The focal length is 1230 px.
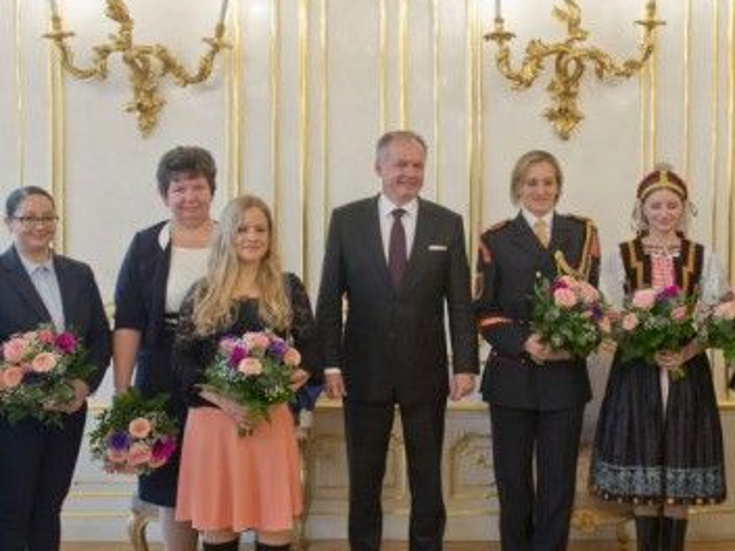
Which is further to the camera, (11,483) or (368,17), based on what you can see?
(368,17)

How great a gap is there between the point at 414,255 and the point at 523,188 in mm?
442

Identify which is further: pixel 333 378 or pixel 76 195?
pixel 76 195

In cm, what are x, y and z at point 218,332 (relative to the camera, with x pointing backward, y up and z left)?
(-377, -17, 45)

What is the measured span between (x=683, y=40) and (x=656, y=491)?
6.97 ft

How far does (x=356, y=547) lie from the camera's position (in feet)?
14.1

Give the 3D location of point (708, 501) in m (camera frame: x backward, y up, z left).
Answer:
(-4.16, -0.79, -1.18)

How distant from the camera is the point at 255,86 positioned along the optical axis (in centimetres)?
543

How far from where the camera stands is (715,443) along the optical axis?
4.18 meters

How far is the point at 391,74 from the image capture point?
537 cm

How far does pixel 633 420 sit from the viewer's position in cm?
420

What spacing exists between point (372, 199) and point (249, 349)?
36.3 inches

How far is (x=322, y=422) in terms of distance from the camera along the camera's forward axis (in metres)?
5.35

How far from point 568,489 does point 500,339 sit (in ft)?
1.92

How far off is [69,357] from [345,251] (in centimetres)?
101

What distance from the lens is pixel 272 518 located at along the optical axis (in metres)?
3.81

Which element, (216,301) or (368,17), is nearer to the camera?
(216,301)

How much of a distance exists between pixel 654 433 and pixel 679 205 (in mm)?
794

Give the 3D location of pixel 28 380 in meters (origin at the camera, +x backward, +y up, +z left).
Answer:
(-3.72, -0.31, 1.00)

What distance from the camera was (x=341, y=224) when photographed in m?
4.27

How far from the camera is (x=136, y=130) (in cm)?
545
